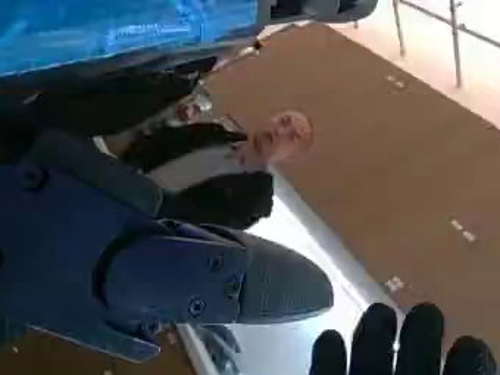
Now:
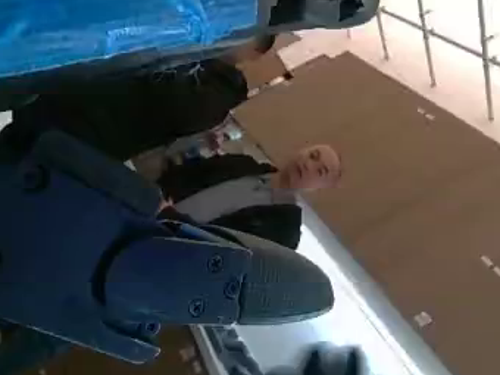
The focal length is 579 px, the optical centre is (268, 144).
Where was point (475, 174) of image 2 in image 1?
[445, 140]
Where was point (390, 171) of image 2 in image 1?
[361, 139]
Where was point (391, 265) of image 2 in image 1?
[364, 232]
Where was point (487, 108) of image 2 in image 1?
[456, 74]
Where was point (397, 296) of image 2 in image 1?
[370, 262]
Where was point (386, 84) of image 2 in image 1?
[356, 52]
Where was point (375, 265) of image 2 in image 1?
[348, 232]
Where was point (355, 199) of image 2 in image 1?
[326, 167]
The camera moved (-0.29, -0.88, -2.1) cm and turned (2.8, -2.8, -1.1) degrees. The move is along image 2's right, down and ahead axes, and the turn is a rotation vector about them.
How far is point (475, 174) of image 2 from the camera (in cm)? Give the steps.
Same point in image 1: (445, 140)
Lens distortion: small
Without the rotation = (445, 140) rotated by (-2.8, 2.8, 1.1) degrees = (476, 172)
Parallax in y = 172 - 174 = -2 px, too small to triangulate
Depth by eye ~ 249.0 cm
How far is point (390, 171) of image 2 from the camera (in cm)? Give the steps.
Same point in image 1: (361, 139)
Lens distortion: small
Without the rotation = (361, 139) rotated by (-2.8, 2.8, 1.1) degrees = (390, 169)
Parallax in y = 169 - 171 = -2 px, too small to triangulate
Depth by eye ~ 268.7 cm
